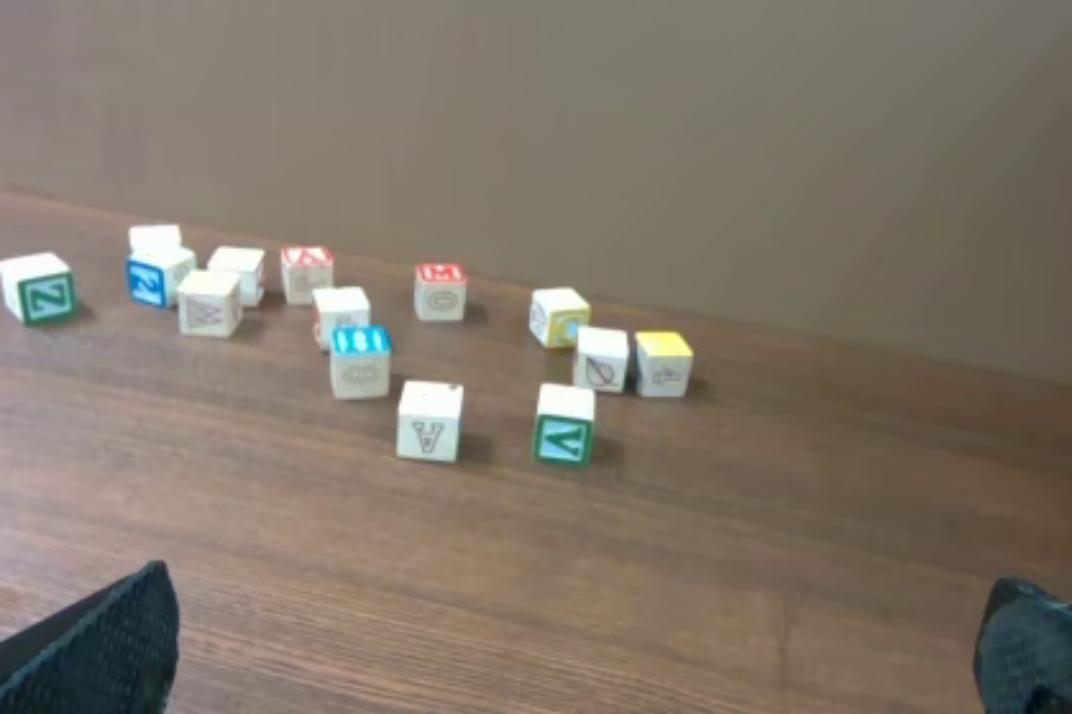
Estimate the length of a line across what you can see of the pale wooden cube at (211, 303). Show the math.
Physical size ≈ 4.0 cm
Edges: (211, 272), (211, 336)
Size in the image = 336 − 272 = 64 px
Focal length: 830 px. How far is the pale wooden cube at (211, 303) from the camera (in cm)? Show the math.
Depth = focal length × physical size / size in the image = 830 × 4.0 / 64 = 51.9 cm
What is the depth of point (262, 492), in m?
0.39
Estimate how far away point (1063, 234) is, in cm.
58.3
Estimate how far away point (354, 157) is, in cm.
63.0
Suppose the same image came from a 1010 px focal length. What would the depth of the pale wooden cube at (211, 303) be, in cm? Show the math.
Depth = focal length × physical size / size in the image = 1010 × 4.0 / 64 = 63.1 cm
